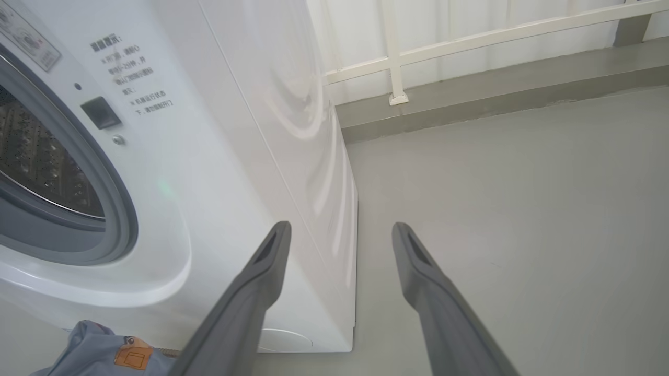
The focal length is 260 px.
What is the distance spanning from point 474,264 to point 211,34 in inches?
20.43

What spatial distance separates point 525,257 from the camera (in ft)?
1.494

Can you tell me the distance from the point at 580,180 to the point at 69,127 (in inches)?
32.61

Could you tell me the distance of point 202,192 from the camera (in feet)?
0.652

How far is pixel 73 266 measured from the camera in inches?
13.20

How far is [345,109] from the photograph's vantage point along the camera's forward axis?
100.3 cm

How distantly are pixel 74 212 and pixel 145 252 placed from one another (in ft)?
0.565

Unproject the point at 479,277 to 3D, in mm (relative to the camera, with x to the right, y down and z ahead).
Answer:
(259, 158, 452)

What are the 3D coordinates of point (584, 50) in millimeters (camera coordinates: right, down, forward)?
(902, -494, 873)

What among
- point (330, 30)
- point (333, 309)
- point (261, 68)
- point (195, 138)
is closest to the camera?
point (195, 138)

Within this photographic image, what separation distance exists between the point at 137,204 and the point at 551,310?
22.27 inches

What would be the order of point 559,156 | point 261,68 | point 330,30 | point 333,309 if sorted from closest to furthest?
point 261,68
point 333,309
point 559,156
point 330,30

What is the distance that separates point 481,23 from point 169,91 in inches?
39.44

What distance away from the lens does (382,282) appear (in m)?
0.498

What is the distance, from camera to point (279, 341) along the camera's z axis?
386 mm

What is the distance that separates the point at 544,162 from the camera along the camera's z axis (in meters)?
0.620

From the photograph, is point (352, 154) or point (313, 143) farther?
point (352, 154)

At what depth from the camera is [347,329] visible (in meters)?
0.380

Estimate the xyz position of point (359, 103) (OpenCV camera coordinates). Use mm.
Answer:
(106, -333, 1007)

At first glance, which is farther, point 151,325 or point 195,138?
point 151,325

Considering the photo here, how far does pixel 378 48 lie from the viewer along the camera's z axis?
87.0 cm

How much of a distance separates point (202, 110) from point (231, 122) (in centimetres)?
2.3

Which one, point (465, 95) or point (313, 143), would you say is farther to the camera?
point (465, 95)
